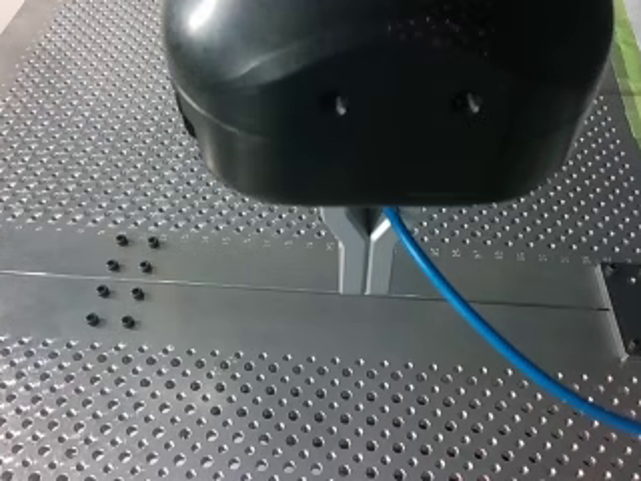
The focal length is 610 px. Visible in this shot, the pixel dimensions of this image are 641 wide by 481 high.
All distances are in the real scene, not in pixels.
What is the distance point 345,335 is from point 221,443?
0.134m

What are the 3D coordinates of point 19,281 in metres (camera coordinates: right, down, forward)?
(-0.269, 0.037, 0.543)

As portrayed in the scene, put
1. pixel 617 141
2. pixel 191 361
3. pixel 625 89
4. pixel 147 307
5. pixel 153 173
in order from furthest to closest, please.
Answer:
pixel 625 89, pixel 617 141, pixel 153 173, pixel 147 307, pixel 191 361

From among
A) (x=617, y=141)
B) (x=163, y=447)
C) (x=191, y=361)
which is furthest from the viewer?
(x=617, y=141)

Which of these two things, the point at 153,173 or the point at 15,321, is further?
the point at 153,173

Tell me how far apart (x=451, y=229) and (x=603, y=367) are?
0.599ft

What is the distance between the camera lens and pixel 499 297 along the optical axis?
54.1cm

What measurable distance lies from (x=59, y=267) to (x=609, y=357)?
485 mm

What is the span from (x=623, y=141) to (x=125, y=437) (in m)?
0.596

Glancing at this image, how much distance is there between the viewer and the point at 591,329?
1.708ft

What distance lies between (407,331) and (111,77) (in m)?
0.491

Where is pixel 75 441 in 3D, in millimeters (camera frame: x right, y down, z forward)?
(-181, 149, 447)

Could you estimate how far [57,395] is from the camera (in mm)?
471

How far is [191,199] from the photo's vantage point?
616 mm

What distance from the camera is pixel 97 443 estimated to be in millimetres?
446

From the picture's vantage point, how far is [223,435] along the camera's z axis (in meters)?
0.452

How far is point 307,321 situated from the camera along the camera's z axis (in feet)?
1.708

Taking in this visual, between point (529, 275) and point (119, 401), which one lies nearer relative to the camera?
point (119, 401)

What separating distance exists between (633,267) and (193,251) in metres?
0.406

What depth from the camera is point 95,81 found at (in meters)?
0.745

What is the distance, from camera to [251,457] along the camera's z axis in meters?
0.441

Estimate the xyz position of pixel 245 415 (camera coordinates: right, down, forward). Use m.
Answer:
(-0.058, 0.135, 0.463)

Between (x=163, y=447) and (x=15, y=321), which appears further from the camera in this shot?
(x=15, y=321)
